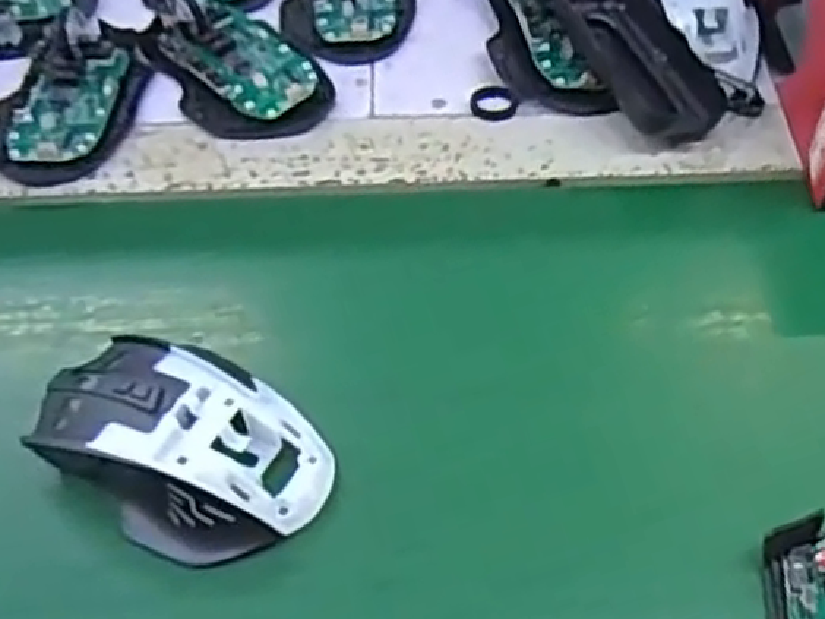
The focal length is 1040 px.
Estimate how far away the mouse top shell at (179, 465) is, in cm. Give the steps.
Edges: (81, 363), (280, 541)
Physical size ~ 10.1 cm
Size in the image = sqrt((280 - 81)**2 + (541 - 363)**2) = 267 px
Distance = focal length * physical size / size in the image = 1040 * 10.1 / 267 = 39.3 cm
